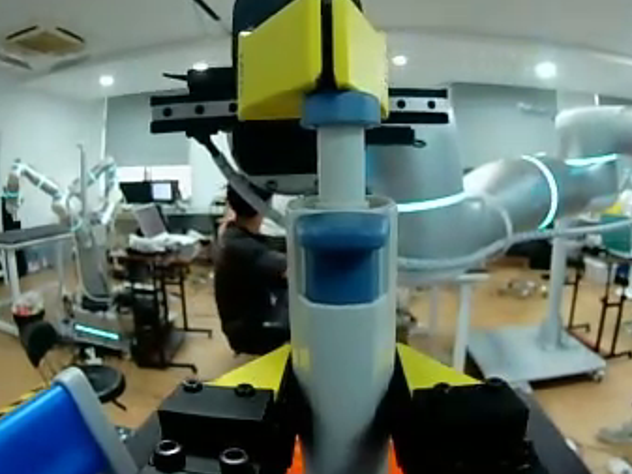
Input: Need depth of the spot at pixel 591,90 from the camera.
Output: roughly 465.5 centimeters
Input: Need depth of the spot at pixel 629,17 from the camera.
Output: roughly 224.2 centimeters
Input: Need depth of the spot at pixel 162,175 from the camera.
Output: roughly 557.3 centimeters
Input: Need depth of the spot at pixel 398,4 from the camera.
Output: roughly 287.5 centimeters
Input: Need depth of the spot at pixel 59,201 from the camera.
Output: roughly 228.7 centimeters
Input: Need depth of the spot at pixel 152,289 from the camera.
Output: roughly 266.9 centimeters
